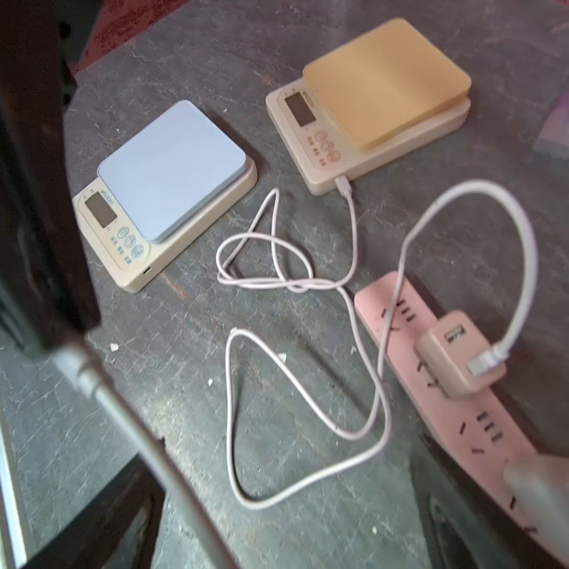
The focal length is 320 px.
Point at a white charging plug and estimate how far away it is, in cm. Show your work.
Pixel: (449, 346)
Edge pixels: (432, 375), (485, 338)
Size in pixels = √((485 - 432)² + (375 - 338)²) = 65 px
True size ≈ 3.8 cm
Depth = focal length × true size / size in pixels = 320 × 3.8 / 65 = 18.7 cm
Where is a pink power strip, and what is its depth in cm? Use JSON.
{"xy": [472, 425], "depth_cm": 20.3}
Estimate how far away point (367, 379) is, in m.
0.251
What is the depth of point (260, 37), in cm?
43.3
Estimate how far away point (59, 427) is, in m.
0.278
